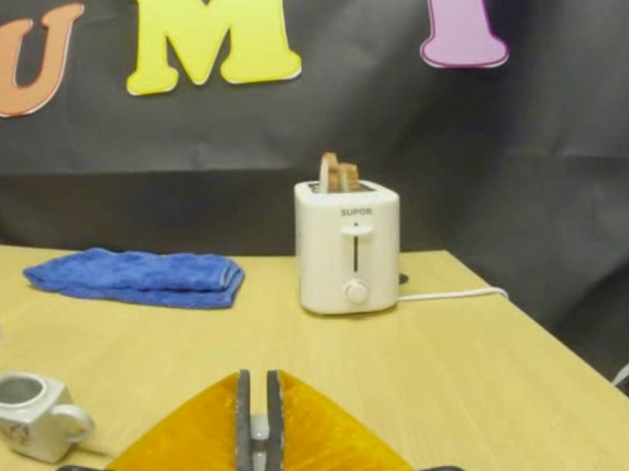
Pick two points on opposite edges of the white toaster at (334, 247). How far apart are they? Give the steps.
Real size ≈ 12.6 cm
Opposite edges: (296, 247), (398, 247)
Size in pixels = 398 - 296 = 102 px
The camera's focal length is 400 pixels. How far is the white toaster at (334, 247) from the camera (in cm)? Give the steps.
Distance = focal length · real size / size in pixels = 400 · 12.6 / 102 = 49.4 cm
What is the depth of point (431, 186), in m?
0.665
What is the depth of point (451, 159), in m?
0.642
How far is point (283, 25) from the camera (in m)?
0.684
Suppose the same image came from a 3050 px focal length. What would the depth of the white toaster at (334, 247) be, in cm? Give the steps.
Distance = focal length · real size / size in pixels = 3050 · 12.6 / 102 = 376.8 cm
